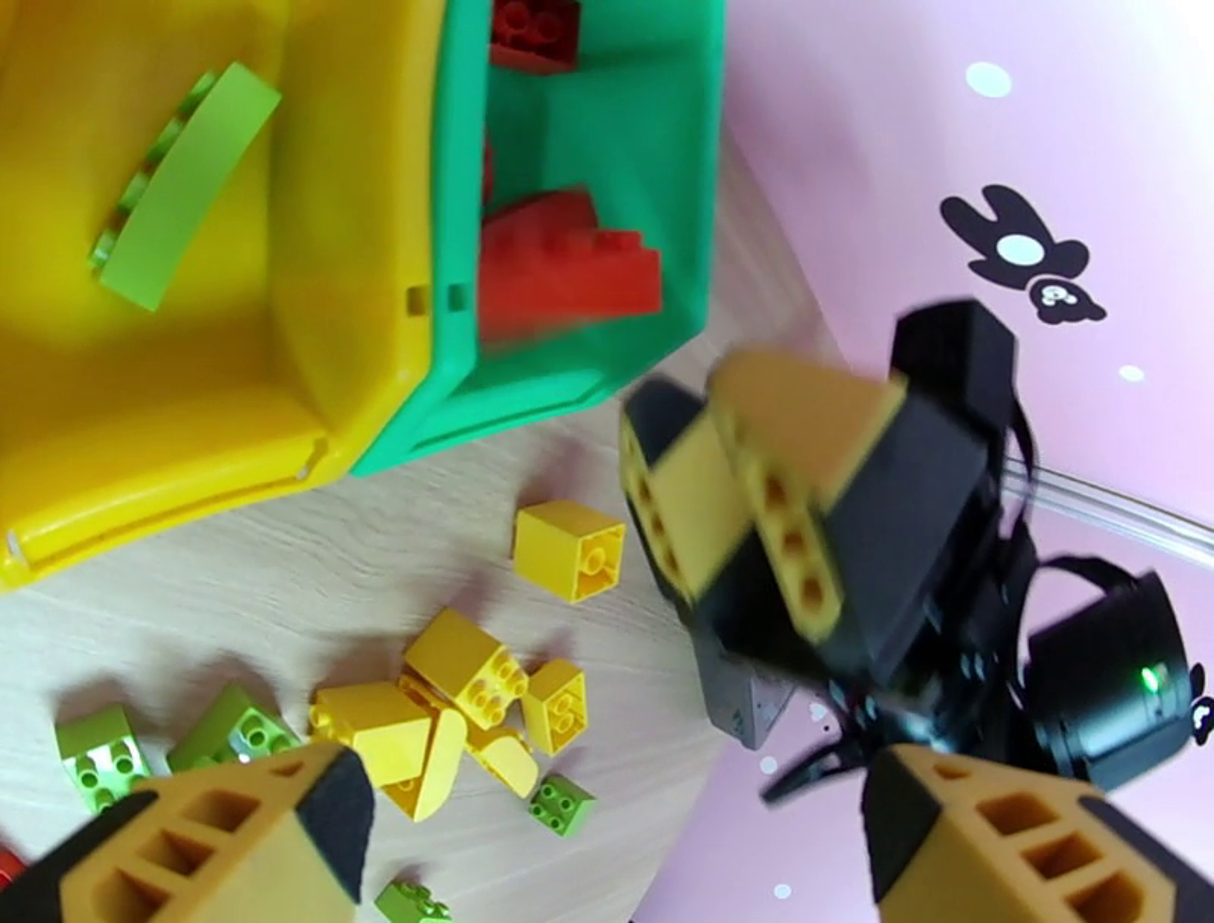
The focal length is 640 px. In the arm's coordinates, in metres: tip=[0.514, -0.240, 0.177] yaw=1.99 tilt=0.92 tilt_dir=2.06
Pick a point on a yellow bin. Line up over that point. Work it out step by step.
Yellow bin: pixel (349, 228)
Spot straight below the gripper: (223, 497)
Offset right in the picture ≈ 0.026 m
Offset up in the picture ≈ 0.079 m
Picture right, in the arm's axes = (cos(yaw), sin(yaw)) = (cos(1.99), sin(1.99)) = (-0.407, 0.913)
Picture up, in the arm's axes = (-sin(yaw), cos(yaw)) = (-0.913, -0.407)
Move = offset right · picture right + offset up · picture up = 0.026 · (-0.407, 0.913) + 0.079 · (-0.913, -0.407) = (-0.083, -0.008) m
Target = tip + move = (0.514, -0.240) + (-0.083, -0.008) = (0.431, -0.248) m
Length of the move = √((-0.083)² + (-0.008)²) = 0.083 m
Lined up before moving (within 0.02 m)? 0.083 ≥ 0.02, so no
